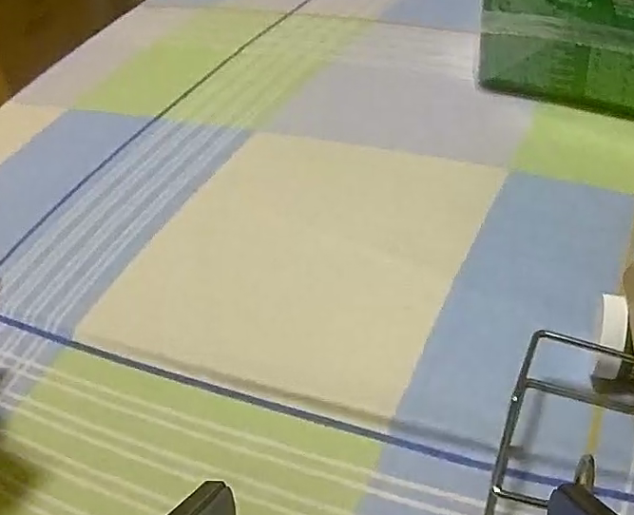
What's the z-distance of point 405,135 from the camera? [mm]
About 393 mm
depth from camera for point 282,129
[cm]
About 40.9 cm
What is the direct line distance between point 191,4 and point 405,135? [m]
About 0.295 m
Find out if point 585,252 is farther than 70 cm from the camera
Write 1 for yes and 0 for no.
0
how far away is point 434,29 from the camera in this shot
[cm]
About 50.1 cm
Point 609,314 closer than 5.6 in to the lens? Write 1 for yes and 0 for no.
0
